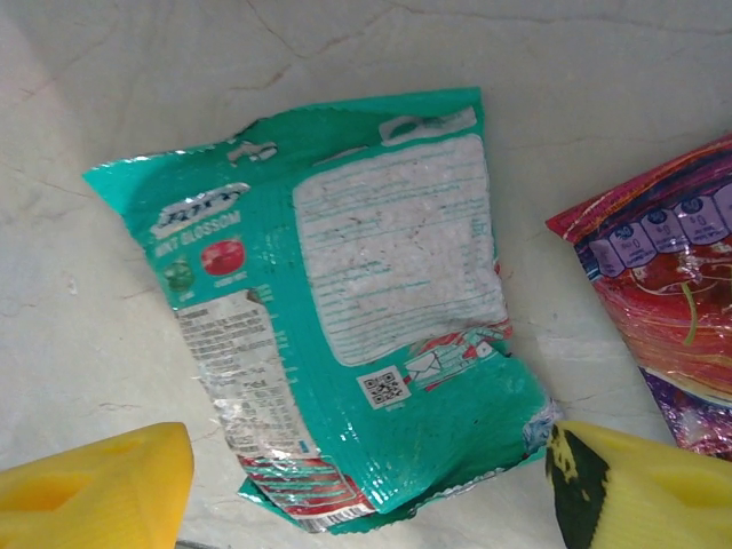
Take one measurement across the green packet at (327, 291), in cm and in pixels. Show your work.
Actual span ≈ 14.2 cm
Endpoints: (276, 115), (394, 519)
Span in the image = √((394 − 276)² + (519 − 115)²) = 421 px
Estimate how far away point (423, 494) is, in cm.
15.7
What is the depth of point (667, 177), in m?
0.108
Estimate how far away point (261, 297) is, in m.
0.139
